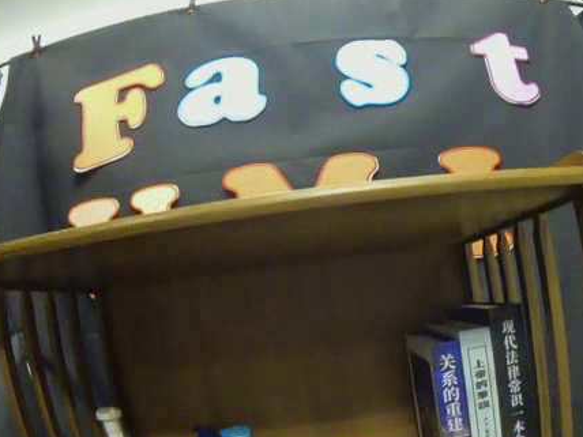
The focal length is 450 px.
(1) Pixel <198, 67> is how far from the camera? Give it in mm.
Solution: about 1358 millimeters
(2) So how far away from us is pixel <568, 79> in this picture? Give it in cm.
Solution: about 138.4 centimeters
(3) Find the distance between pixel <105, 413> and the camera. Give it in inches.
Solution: about 19.0 inches
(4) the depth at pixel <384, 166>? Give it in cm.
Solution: about 128.0 centimeters
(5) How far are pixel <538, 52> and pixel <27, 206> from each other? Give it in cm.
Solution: about 186.0 centimeters
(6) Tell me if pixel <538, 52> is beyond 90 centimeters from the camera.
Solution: yep
